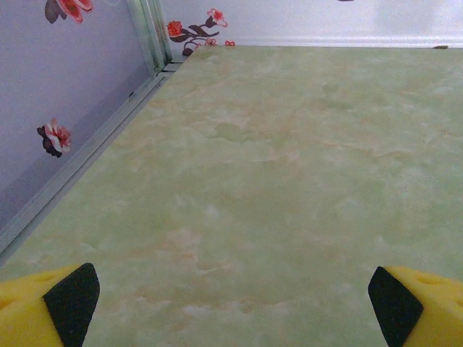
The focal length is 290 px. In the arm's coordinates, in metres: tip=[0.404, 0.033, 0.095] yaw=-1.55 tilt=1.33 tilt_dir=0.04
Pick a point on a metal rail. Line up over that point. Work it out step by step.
Metal rail: at (87, 155)
Where the gripper would land: (247, 340)
Error right in the picture ≈ -0.170 m
Error up in the picture ≈ 0.188 m
Picture right, in the arm's axes = (cos(yaw), sin(yaw)) = (cos(-1.55), sin(-1.55)) = (0.021, -1.000)
Picture up, in the arm's axes = (-sin(yaw), cos(yaw)) = (1.000, 0.021)
Move = error right × picture right + error up × picture up = -0.170 × (0.021, -1.000) + 0.188 × (1.000, 0.021) = (0.184, 0.174) m
New position = tip + move = (0.404, 0.033) + (0.184, 0.174) = (0.588, 0.207) m
Distance to move = √(0.184² + 0.174²) = 0.253 m
Already lined up (within 0.02 m)? 0.253 ≥ 0.02, so no
